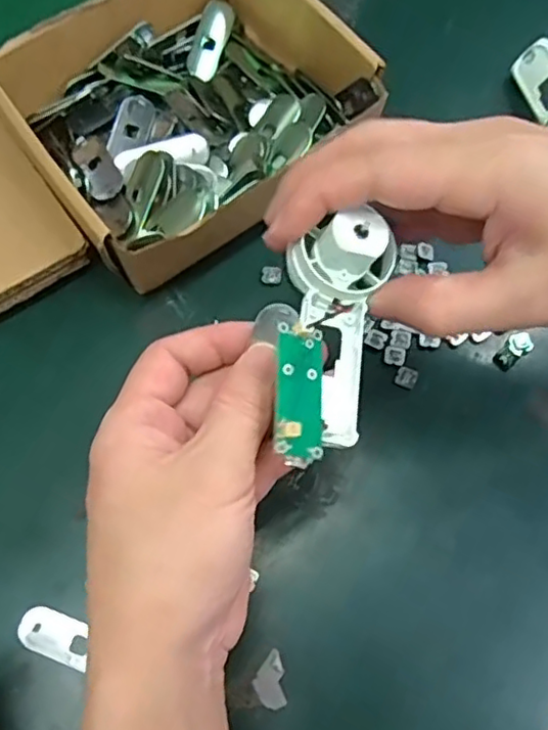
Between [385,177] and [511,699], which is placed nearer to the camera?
[385,177]

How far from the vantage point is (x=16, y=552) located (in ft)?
0.926

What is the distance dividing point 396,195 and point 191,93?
0.193 m

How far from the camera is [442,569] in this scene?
0.961 ft

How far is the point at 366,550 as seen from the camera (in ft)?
0.968

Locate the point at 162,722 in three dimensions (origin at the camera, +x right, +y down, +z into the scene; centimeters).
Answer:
(-3.5, 11.1, 18.9)

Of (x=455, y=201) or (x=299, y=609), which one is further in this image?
(x=299, y=609)

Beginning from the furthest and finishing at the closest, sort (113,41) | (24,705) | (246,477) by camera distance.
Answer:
(113,41) > (24,705) > (246,477)

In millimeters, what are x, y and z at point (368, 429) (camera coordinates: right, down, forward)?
(46, 32, 317)

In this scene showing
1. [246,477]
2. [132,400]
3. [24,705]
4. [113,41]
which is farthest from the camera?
[113,41]

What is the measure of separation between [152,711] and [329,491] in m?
0.141

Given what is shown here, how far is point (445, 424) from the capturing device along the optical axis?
0.323 meters

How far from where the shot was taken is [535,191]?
0.715 ft

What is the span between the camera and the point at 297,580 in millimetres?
287

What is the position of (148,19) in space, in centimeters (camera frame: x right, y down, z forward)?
(-7.1, -19.4, 37.8)

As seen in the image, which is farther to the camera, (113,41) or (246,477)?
(113,41)

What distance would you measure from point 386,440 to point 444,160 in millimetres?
139

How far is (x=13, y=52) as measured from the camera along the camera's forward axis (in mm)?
336

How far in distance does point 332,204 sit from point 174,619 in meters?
0.148

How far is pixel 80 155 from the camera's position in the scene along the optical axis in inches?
13.76

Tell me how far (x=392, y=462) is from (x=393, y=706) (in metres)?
0.108

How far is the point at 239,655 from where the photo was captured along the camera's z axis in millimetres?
273
